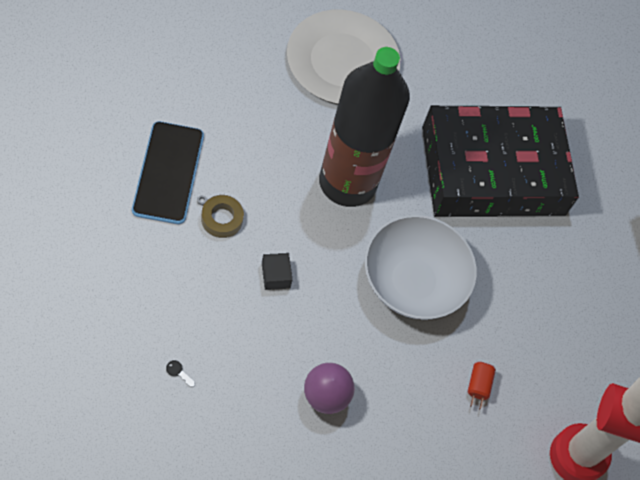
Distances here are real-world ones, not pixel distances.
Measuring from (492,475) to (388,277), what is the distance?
30.6 cm

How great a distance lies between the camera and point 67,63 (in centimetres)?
164.9

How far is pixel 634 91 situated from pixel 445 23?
321mm

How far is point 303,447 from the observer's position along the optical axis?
143.8 centimetres

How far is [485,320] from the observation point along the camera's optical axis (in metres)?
1.554

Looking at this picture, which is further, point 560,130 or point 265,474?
point 560,130

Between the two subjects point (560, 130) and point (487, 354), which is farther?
point (560, 130)

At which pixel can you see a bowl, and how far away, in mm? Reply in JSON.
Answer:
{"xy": [420, 267], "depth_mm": 1572}

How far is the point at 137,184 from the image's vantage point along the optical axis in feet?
5.145

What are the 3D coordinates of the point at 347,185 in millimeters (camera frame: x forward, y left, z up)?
(1550, -39, 76)

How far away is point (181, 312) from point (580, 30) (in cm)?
81.7

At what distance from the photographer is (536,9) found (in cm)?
181.5

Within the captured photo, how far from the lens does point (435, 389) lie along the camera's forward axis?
4.915 feet

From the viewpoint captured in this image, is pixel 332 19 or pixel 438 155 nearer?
pixel 438 155

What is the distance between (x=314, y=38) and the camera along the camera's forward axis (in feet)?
5.647

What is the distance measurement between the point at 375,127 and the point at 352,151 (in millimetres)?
72

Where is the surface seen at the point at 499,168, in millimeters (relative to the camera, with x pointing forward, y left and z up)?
(1595, -259, 103)

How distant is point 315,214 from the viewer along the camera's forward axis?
1.592m

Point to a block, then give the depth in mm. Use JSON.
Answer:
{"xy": [276, 271], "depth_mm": 1512}
